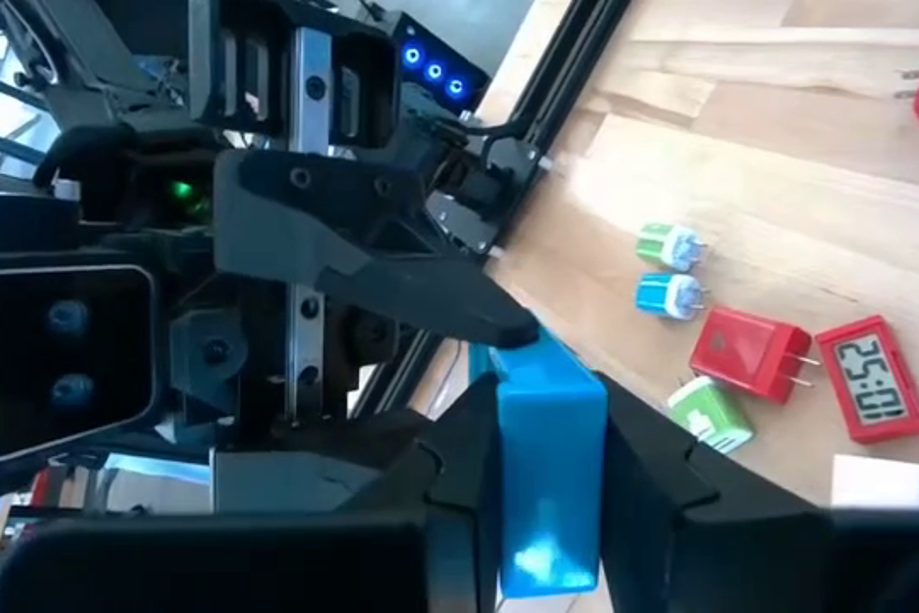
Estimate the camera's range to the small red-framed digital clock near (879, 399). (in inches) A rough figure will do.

Roughly 11 inches.

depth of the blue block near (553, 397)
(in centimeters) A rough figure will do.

Roughly 8 centimeters.

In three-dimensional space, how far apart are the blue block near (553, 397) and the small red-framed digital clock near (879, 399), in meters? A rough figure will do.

Roughly 0.28 meters.

